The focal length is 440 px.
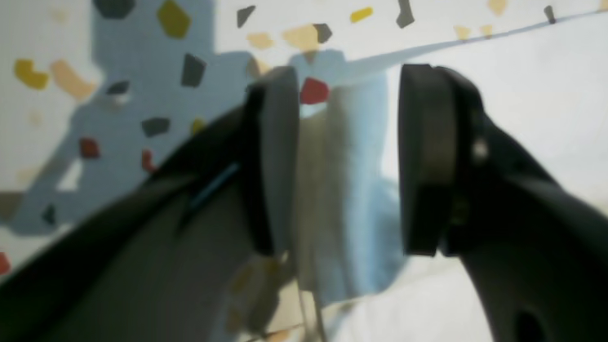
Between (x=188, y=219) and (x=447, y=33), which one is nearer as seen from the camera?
(x=188, y=219)

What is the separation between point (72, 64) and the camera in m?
0.174

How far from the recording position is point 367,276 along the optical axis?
17.8 cm

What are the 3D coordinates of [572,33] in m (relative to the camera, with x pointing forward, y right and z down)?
(0.160, 0.107, -0.054)

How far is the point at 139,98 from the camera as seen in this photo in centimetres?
17.4

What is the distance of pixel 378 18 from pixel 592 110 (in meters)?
0.094

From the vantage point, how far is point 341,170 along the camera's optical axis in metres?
0.172

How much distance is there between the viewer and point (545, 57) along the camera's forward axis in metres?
0.162

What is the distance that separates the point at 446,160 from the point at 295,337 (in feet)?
0.407

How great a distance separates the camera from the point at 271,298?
18.1cm

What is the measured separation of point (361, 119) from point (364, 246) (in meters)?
0.050

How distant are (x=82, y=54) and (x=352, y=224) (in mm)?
120

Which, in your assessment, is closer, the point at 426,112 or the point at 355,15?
the point at 426,112

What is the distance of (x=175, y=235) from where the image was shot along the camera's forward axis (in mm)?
77

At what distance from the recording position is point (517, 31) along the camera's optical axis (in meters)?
0.162

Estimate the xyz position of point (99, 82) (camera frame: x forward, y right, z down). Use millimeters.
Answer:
(174, -75, -34)

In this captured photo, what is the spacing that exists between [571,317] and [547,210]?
1.6 centimetres

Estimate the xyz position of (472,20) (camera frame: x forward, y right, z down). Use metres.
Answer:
(0.163, 0.066, -0.059)

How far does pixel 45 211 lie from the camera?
0.181 meters
